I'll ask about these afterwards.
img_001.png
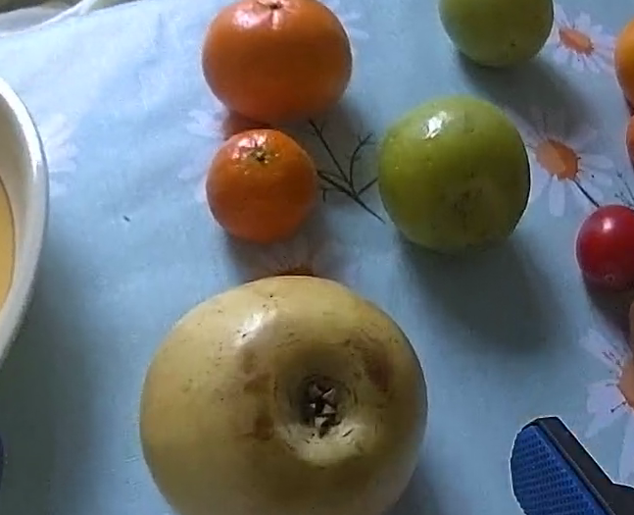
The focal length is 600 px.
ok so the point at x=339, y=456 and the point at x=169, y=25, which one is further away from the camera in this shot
point at x=169, y=25
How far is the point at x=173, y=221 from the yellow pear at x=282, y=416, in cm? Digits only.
11.0
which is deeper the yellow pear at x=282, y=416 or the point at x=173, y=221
point at x=173, y=221
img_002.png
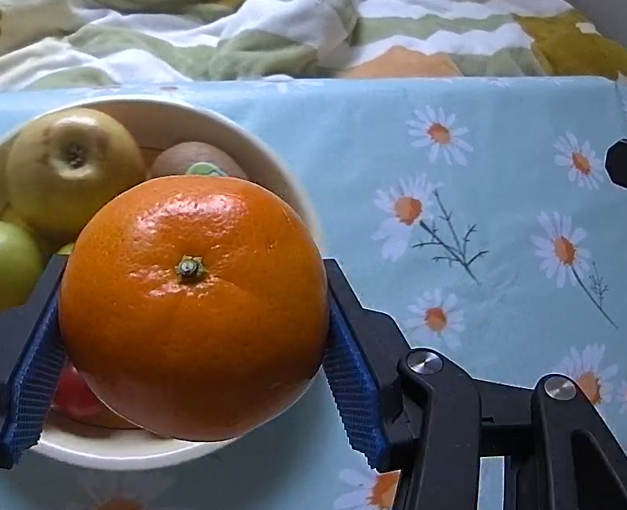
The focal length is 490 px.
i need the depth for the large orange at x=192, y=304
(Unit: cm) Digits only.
8.2
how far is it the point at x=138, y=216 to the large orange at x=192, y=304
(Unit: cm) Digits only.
2.1
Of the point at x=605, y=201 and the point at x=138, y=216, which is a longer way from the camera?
point at x=605, y=201
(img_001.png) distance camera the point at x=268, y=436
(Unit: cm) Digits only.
11.7
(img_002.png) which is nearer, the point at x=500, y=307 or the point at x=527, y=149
point at x=500, y=307
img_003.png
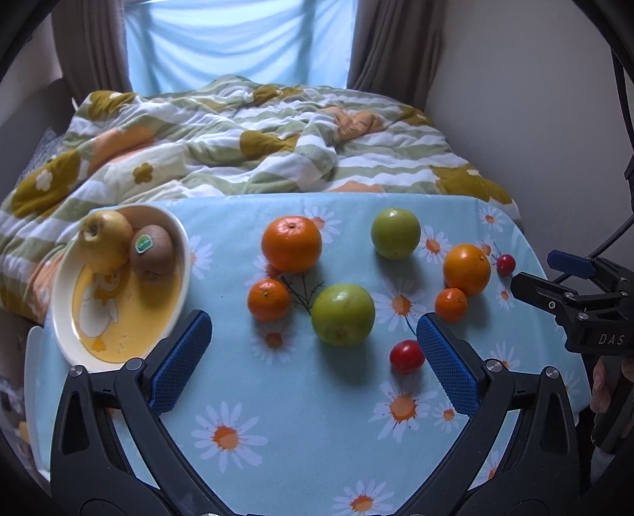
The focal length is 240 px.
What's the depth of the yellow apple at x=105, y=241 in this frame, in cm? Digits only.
17.6
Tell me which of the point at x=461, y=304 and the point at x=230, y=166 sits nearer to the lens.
point at x=461, y=304
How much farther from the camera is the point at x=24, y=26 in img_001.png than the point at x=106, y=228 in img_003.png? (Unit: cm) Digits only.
36.1
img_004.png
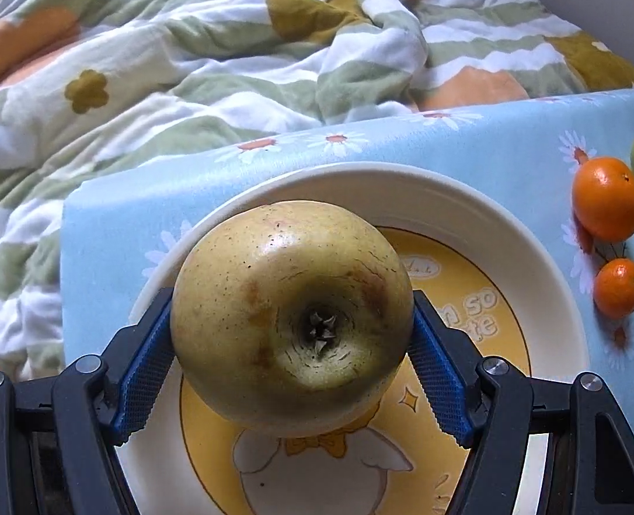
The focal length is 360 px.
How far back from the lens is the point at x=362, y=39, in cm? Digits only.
40.3
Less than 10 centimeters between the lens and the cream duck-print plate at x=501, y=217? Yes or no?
no
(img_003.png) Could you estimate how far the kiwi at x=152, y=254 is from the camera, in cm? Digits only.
19.2
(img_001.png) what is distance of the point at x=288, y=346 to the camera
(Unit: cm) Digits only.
12.4
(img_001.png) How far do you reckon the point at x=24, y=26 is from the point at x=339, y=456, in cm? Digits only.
58.7
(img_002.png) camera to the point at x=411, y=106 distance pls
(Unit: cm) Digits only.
35.2
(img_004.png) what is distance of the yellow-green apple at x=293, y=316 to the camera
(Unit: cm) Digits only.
7.6
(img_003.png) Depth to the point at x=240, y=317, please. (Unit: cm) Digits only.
21.0
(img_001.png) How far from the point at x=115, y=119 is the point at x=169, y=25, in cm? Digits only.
6.6
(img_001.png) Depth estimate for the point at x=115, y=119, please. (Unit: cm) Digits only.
23.5
